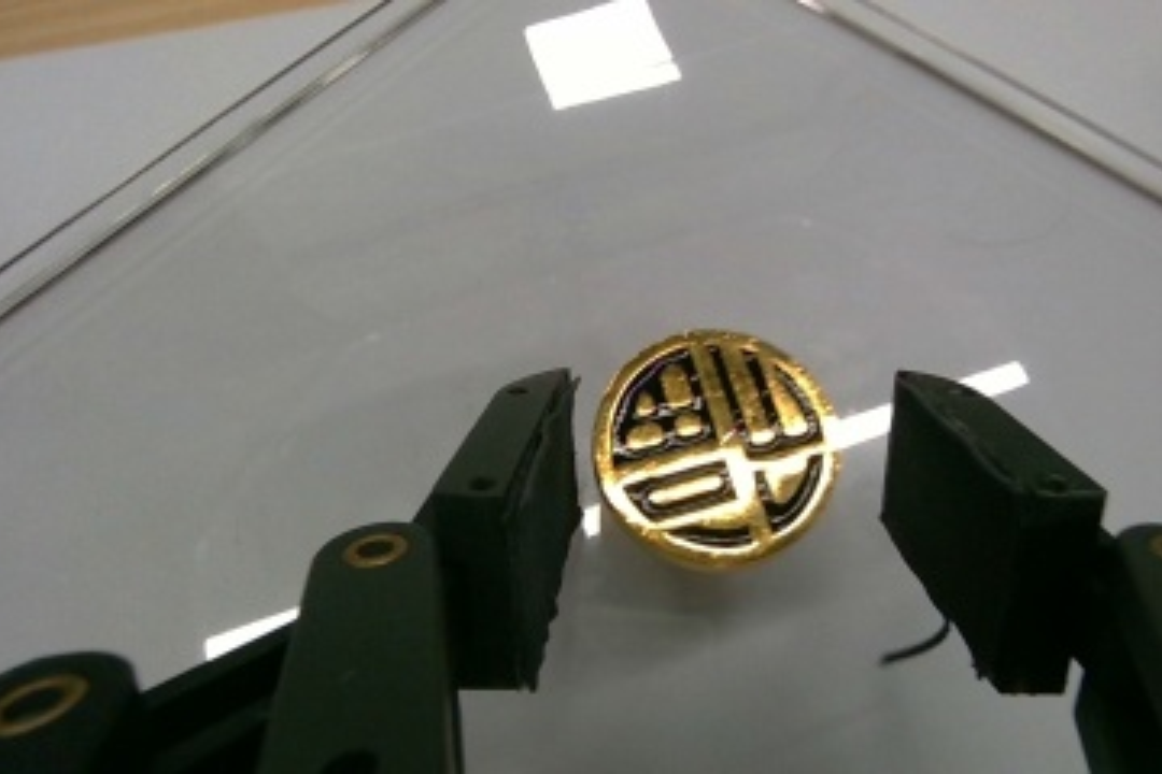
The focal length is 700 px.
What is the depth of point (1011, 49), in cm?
18.0
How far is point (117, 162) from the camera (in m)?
0.149
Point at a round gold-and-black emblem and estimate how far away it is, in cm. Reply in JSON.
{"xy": [721, 446], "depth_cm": 9.3}
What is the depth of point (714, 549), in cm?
8.9
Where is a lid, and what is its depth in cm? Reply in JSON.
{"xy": [388, 243], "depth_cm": 14.5}
